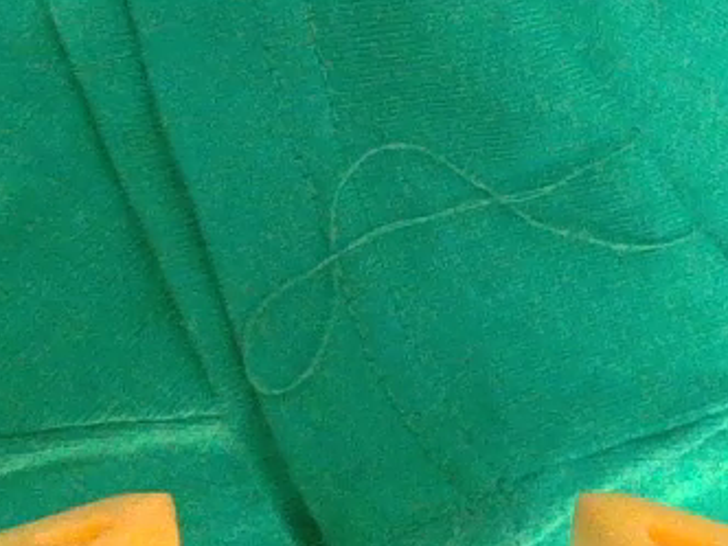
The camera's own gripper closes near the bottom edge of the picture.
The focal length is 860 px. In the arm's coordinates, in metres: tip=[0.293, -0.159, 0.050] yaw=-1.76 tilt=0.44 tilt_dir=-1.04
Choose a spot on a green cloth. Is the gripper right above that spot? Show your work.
Green cloth: pixel (378, 123)
Going straight down, the gripper lands at: (320, 462)
Gap right in the image ≈ 0.009 m
Gap up in the image ≈ 0.043 m
Image right, in the arm's axes = (cos(yaw), sin(yaw)) = (cos(-1.76), sin(-1.76)) = (-0.188, -0.982)
Image up, in the arm's axes = (-sin(yaw), cos(yaw)) = (0.982, -0.188)
Move = gap right · image right + gap up · image up = 0.009 · (-0.188, -0.982) + 0.043 · (0.982, -0.188) = (0.041, -0.017) m
Target = tip + move = (0.293, -0.159) + (0.041, -0.017) = (0.334, -0.176) m
Length of the move = √(0.041² + (-0.017)²) = 0.044 m
Lined up (within 0.02 m)? 0.044 ≥ 0.02, so no
